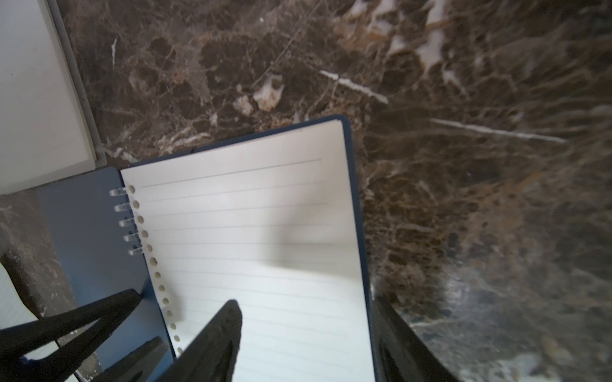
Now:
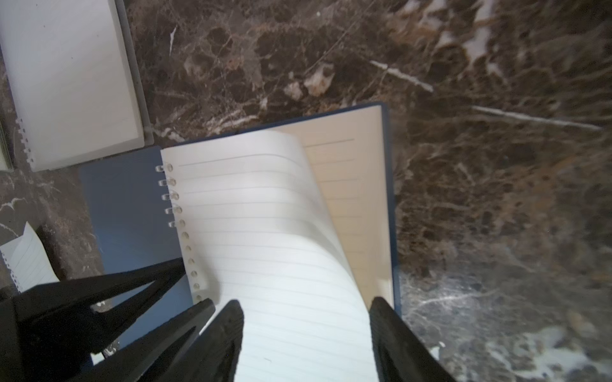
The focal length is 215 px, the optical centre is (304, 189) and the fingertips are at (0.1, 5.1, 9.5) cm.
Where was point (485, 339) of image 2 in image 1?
[459, 367]
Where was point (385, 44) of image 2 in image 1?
[334, 51]
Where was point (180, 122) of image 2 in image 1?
[131, 141]
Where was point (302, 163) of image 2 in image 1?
[263, 184]
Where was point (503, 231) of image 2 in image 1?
[471, 254]
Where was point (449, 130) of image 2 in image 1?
[408, 146]
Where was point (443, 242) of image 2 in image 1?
[410, 265]
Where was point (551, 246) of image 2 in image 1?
[521, 269]
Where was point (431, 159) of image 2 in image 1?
[391, 178]
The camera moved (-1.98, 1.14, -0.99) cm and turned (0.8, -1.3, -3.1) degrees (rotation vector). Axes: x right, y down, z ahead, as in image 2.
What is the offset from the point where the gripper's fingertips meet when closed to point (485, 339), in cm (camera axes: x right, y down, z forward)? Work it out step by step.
Same point in image 1: (459, 367)
Lens distortion: small
Without the rotation = (459, 367) rotated by (-0.8, 1.3, 3.1) degrees = (458, 384)
Parallax in y = 384 - 339 = 45 px
Pixels from centre = 384 - 189 = 195 px
Depth = (focal length × move down - pixels from centre × move ahead) / parallax = (215 × 1.14 - 195 × (-0.99)) / 45 = (245.1 - (-193.05)) / 45 = 438.15 / 45 = 9.7 cm
Right of the camera ≈ 8.2 cm
Down from the camera ≈ 6.4 cm
From the fingertips = (right, down, depth) - fingertips = (8.2, 6.4, 9.7) - (0.1, 5.1, 9.5) = (8.1, 1.3, 0.2) cm
Between the fingers? no
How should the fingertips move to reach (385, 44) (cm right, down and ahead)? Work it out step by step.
Same point in image 1: (334, 51)
Lens distortion: small
Without the rotation = (334, 51) rotated by (-0.8, 1.3, 3.1) degrees = (346, 57)
Parallax in x = 346 - 385 = -39 px
Pixels from centre = 346 - 304 = 42 px
Depth = (focal length × move right - pixels from centre × move ahead) / parallax = (215 × (-1.98) - 42 × (-0.99)) / (-39) = (-425.7 - (-41.58)) / (-39) = -384.12 / (-39) = 9.8 cm
Right of the camera ≈ 3.7 cm
Down from the camera ≈ -6.2 cm
From the fingertips = (right, down, depth) - fingertips = (3.7, -6.2, 9.8) - (0.1, 5.1, 9.5) = (3.6, -11.3, 0.3) cm
Between the fingers? no
